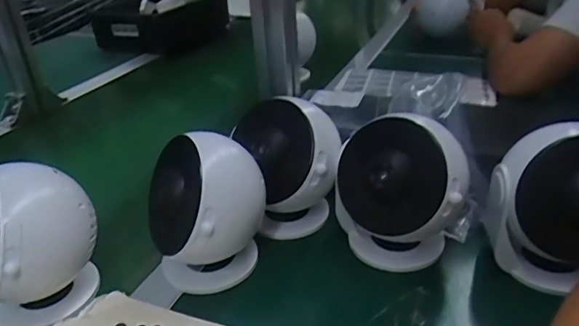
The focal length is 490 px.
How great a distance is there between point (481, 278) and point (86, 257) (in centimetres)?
32.7

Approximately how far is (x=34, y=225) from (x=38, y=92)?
504 millimetres

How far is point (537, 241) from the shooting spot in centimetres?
37.9

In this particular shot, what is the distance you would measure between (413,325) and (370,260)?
0.248 ft

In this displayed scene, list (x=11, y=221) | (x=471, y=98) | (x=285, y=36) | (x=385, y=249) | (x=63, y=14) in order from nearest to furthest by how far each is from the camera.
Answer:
(x=11, y=221), (x=385, y=249), (x=285, y=36), (x=471, y=98), (x=63, y=14)

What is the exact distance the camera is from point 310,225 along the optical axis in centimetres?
47.7

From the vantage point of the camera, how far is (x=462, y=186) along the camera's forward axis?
0.379 m

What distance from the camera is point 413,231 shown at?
1.278 ft

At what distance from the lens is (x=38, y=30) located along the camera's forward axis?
1499 mm

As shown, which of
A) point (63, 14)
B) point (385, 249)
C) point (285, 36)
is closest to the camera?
point (385, 249)

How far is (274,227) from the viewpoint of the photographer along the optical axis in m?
0.477

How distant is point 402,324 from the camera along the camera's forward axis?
0.370 meters

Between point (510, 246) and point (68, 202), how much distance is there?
35.6 centimetres

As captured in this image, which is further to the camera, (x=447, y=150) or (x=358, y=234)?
(x=358, y=234)

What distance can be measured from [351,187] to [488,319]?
148 mm

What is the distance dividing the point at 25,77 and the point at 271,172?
0.537 meters

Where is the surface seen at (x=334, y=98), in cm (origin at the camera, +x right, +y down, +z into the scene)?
(5.7, -8.0, 61.0)

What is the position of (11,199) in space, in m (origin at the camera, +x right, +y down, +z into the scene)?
(-0.199, 0.026, 0.348)

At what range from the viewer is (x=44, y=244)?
1.175ft

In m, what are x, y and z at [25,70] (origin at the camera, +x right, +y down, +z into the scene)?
(-0.409, -0.144, 0.757)

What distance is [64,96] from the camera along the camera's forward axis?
2.794ft

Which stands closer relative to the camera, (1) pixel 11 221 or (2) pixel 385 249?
(1) pixel 11 221

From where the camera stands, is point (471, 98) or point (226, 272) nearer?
point (226, 272)
